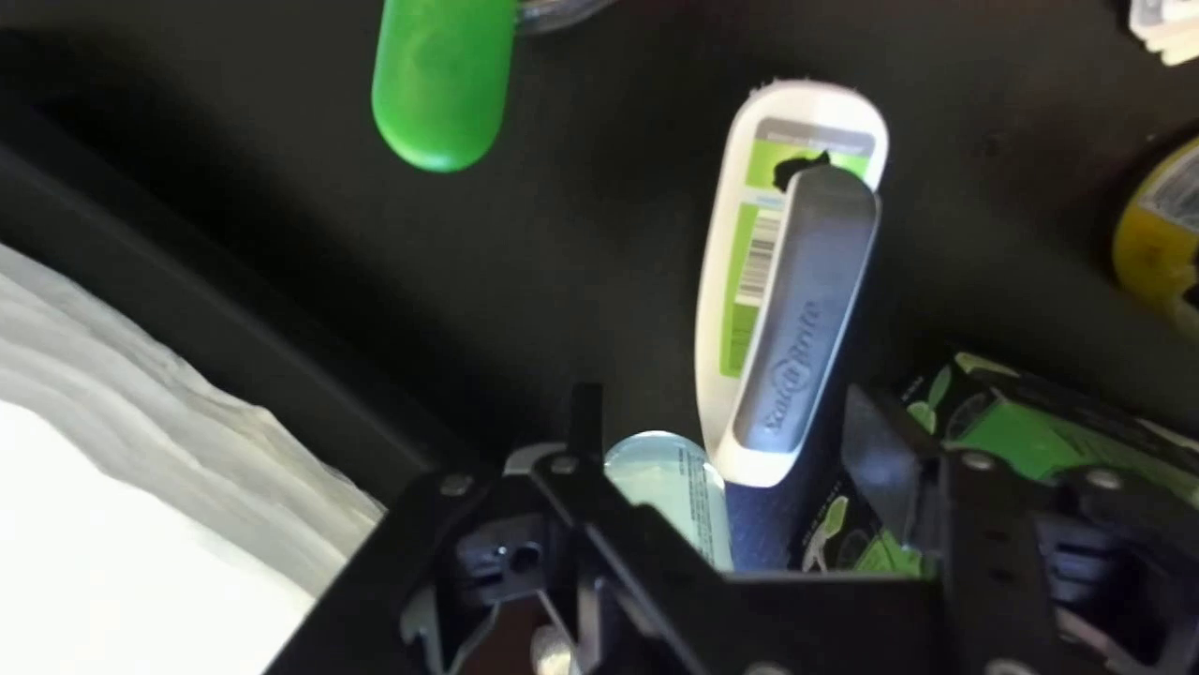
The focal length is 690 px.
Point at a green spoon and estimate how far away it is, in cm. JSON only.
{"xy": [440, 85], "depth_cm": 11.3}
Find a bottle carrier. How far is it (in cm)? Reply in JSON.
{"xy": [1030, 441], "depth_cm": 17.4}
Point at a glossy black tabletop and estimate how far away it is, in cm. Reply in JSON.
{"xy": [581, 273], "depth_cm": 22.0}
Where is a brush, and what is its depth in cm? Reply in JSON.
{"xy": [806, 309], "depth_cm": 14.8}
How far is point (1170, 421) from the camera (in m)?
0.23
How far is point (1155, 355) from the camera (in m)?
0.22
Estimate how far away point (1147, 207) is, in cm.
18.5
